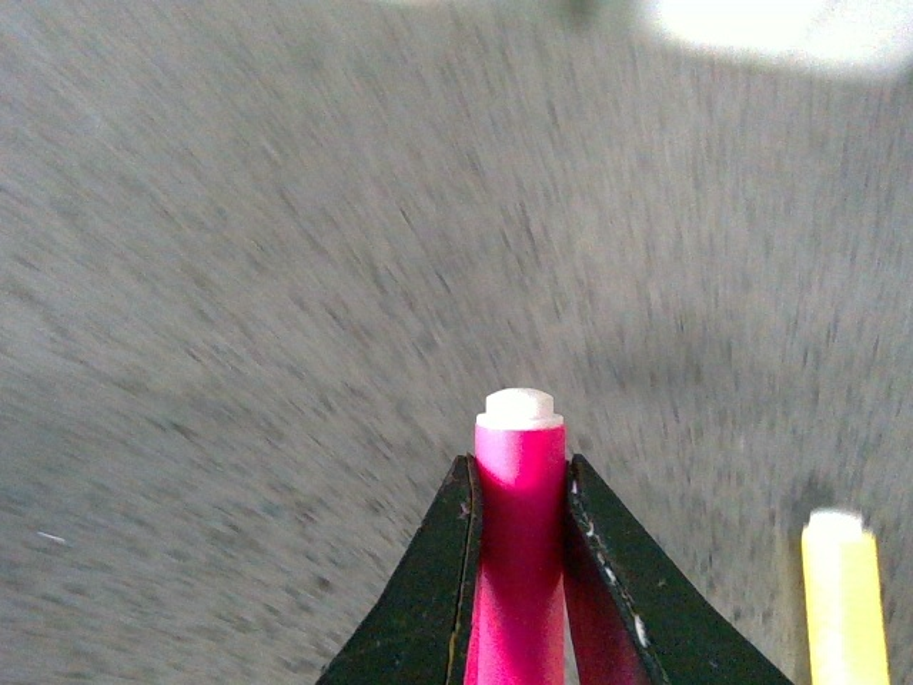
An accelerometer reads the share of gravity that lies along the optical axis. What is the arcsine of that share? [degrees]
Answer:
68
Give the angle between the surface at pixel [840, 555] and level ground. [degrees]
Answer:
21
